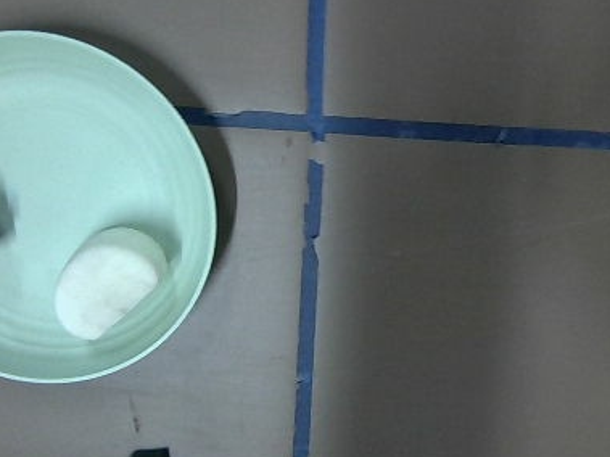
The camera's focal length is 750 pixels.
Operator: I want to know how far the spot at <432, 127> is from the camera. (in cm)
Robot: It's roughly 42.4cm from the lens.
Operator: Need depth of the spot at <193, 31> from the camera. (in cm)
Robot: The depth is 41.8cm.
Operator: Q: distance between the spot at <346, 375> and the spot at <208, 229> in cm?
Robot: My estimate is 12.8cm.
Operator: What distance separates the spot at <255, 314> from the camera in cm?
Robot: Looks like 45.6cm.
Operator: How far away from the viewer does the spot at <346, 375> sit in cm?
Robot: Maybe 46.2cm.
